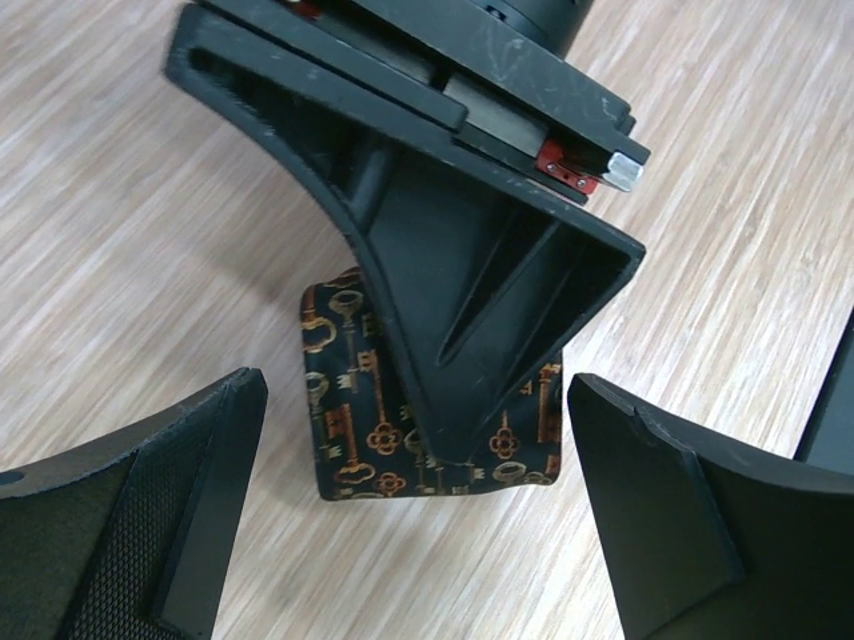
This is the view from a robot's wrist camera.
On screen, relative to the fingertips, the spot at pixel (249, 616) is lower.
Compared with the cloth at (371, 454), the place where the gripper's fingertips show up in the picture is higher.
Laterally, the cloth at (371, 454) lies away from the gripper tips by 1.3 cm left.
